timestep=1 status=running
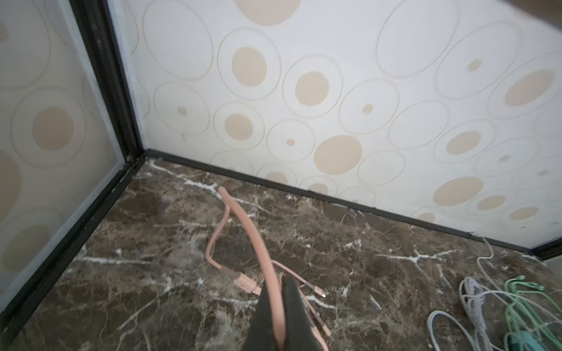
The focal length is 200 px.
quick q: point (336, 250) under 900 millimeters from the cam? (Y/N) Y.
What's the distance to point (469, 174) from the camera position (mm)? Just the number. 457
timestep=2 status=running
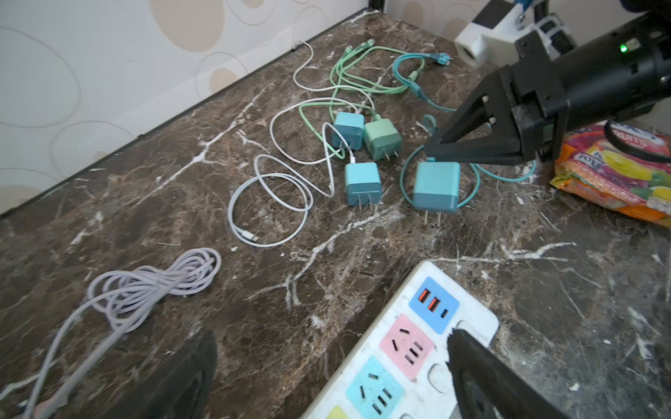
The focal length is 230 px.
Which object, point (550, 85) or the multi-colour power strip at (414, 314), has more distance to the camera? multi-colour power strip at (414, 314)
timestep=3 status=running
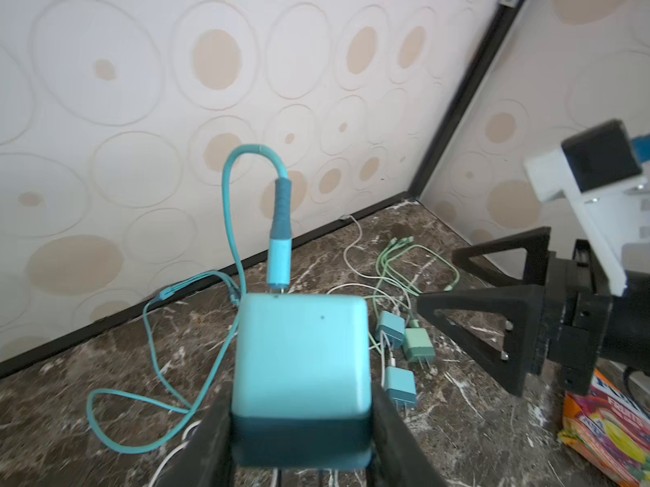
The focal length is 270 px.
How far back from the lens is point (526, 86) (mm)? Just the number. 563
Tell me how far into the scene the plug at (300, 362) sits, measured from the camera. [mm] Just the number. 78
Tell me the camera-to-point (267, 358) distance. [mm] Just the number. 78
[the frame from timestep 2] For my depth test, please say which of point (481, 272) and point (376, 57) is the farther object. point (376, 57)
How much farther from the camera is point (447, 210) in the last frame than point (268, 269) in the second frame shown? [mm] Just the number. 515
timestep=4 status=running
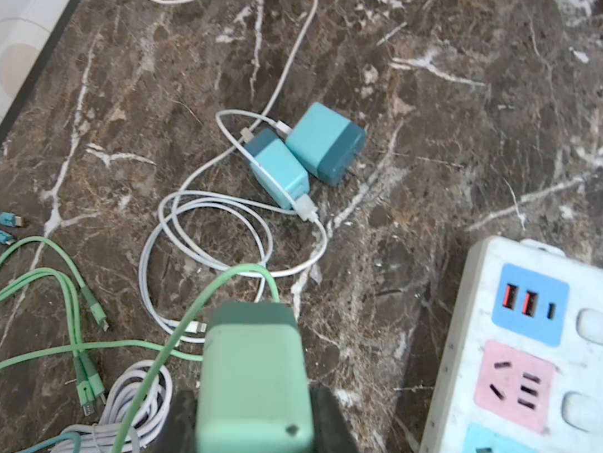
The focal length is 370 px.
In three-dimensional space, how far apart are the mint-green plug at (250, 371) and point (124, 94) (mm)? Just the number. 315
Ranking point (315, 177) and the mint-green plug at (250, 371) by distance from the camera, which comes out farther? point (315, 177)
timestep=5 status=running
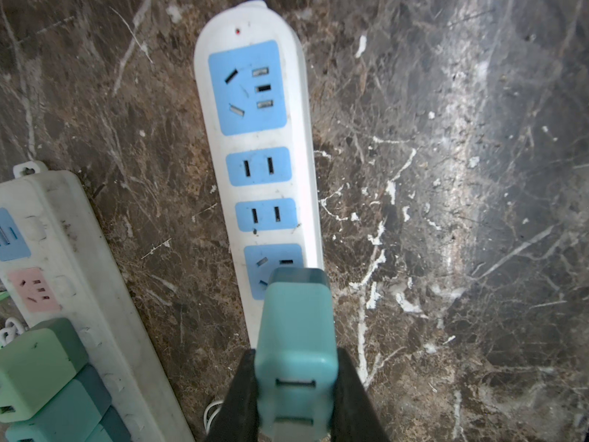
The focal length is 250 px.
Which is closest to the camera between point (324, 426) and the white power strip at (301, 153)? point (324, 426)
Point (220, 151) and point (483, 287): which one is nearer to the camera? point (220, 151)
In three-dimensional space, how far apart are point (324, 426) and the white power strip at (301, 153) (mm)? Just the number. 102
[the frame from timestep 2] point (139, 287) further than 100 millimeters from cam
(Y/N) Y.
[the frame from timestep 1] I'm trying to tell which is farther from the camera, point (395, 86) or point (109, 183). point (109, 183)
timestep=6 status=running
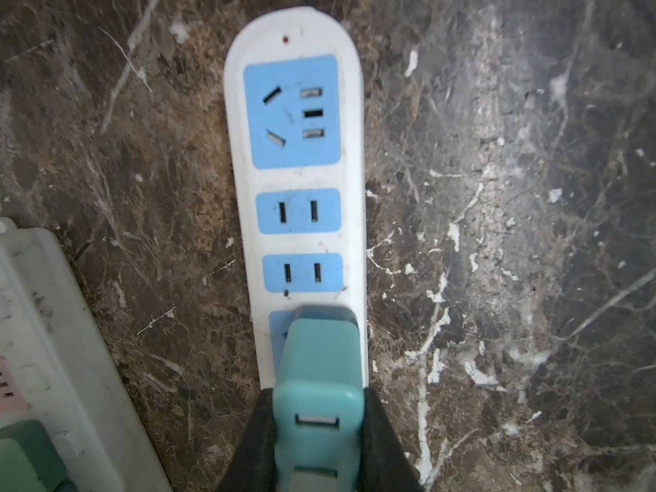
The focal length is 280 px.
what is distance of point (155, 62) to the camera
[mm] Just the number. 126
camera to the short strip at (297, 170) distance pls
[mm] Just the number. 104
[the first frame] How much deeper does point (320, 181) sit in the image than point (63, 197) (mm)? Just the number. 182
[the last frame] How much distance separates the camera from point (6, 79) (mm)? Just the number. 134
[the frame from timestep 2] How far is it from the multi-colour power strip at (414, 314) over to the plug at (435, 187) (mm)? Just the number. 114
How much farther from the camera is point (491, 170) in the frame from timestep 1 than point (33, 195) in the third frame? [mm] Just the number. 177
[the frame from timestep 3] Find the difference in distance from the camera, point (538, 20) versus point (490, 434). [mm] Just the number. 101
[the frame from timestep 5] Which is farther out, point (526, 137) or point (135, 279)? point (135, 279)
